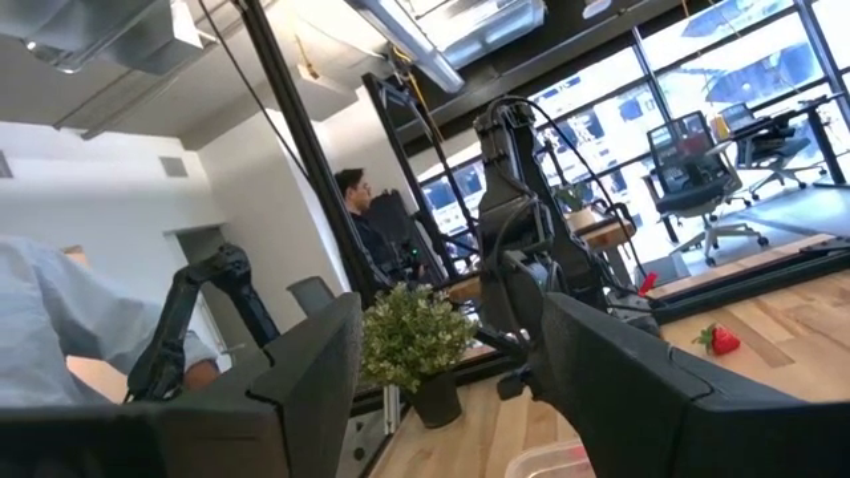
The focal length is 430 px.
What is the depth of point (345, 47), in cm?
365.7
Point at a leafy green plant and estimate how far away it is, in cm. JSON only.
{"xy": [417, 332], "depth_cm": 62.8}
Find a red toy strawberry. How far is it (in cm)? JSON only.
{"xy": [721, 343], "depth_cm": 52.9}
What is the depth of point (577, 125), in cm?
423.8
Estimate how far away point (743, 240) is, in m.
3.571
